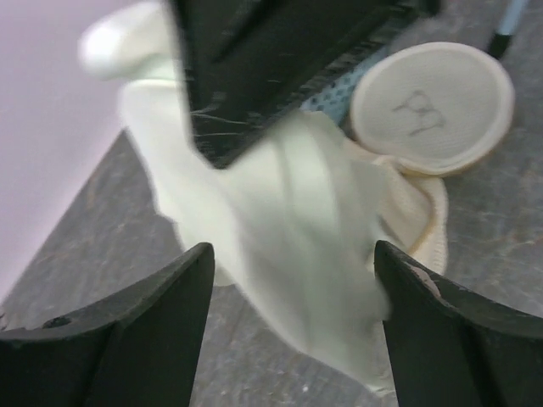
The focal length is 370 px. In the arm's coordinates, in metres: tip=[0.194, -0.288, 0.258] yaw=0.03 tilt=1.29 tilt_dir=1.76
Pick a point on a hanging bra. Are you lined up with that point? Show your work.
Hanging bra: at (297, 212)
Where the gripper would land if it went straight down: (292, 250)
Gap right in the image ≈ 0.018 m
Gap up in the image ≈ 0.004 m
Image right, in the arm's axes = (cos(yaw), sin(yaw)) = (cos(0.03), sin(0.03)) = (1.000, 0.030)
Image up, in the arm's axes = (-sin(yaw), cos(yaw)) = (-0.030, 1.000)
Move = gap right × image right + gap up × image up = 0.018 × (1.000, 0.030) + 0.004 × (-0.030, 1.000) = (0.018, 0.005) m
Target = tip + move = (0.194, -0.288) + (0.018, 0.005) = (0.212, -0.283) m
Distance to move = √(0.018² + 0.005²) = 0.019 m
Lined up (within 0.02 m)? 0.019 < 0.02, so yes
